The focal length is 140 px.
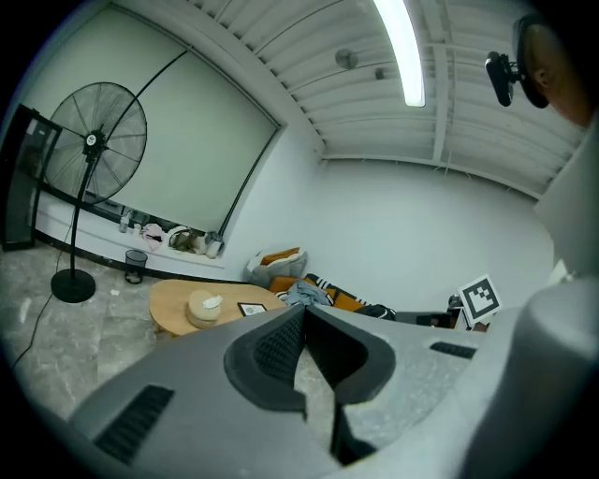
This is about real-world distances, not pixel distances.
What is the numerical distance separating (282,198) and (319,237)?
839mm

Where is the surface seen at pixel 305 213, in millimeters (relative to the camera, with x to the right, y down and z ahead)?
(73, -402, 2458)

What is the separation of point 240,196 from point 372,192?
6.220ft

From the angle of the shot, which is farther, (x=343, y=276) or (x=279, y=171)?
(x=279, y=171)

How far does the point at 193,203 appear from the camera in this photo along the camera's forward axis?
4.764ft

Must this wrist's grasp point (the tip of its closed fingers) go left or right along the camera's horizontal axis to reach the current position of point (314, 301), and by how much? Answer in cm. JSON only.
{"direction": "right", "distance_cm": 14.7}

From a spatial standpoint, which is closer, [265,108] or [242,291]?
[242,291]

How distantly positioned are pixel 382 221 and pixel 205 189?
2295 millimetres

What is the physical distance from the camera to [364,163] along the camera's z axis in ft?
6.81

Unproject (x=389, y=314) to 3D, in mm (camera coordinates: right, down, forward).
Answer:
(862, 767, 1145)

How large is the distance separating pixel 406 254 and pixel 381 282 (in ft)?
1.49

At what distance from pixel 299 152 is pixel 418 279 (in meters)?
2.45

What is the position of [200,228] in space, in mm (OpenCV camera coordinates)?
(-1319, -102, 1625)

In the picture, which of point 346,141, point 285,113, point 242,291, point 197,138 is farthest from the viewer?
point 346,141

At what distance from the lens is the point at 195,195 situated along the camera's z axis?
1.44 meters

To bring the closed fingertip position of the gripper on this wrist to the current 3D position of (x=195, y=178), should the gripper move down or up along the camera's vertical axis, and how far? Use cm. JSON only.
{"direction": "up", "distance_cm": 74.3}

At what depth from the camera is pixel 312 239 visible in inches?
88.35

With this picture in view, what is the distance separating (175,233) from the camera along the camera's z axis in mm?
1259

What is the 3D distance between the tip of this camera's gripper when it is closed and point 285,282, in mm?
1650

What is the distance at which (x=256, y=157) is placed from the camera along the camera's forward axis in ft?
6.14

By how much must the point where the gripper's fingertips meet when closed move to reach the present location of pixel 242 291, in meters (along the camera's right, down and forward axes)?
(-0.488, 0.398, 0.958)

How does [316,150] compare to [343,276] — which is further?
[316,150]

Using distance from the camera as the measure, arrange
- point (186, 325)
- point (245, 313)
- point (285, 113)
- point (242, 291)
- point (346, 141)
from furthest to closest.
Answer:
1. point (346, 141)
2. point (285, 113)
3. point (242, 291)
4. point (245, 313)
5. point (186, 325)

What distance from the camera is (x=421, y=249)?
136.0cm

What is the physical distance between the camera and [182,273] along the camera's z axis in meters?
1.34

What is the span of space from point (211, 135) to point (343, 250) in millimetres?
2254

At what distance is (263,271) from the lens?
1.61 metres
